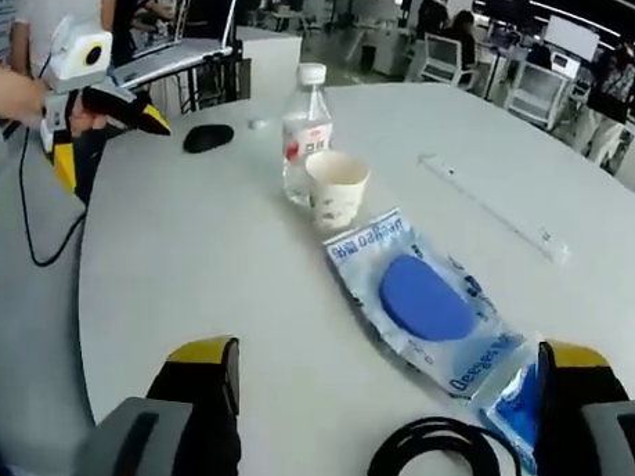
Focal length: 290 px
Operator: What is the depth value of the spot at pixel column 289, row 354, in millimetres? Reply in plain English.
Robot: Looking through the camera, the spot at pixel column 289, row 354 is about 239 millimetres away.
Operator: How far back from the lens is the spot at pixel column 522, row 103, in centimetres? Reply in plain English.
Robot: The estimated depth of the spot at pixel column 522, row 103 from the camera is 188.4 centimetres.
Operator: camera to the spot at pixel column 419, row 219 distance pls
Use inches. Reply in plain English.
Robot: Relative to the camera, the spot at pixel column 419, row 219 sits at a depth of 14.4 inches.
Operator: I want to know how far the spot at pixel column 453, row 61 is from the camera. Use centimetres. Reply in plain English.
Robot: From the viewpoint of this photo, the spot at pixel column 453, row 61 is 231.1 centimetres away.
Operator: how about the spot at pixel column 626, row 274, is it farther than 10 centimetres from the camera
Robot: yes
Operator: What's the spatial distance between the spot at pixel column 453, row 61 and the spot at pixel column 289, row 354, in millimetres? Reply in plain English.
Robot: A string stretched from the spot at pixel column 453, row 61 to the spot at pixel column 289, row 354 would measure 3095 millimetres.
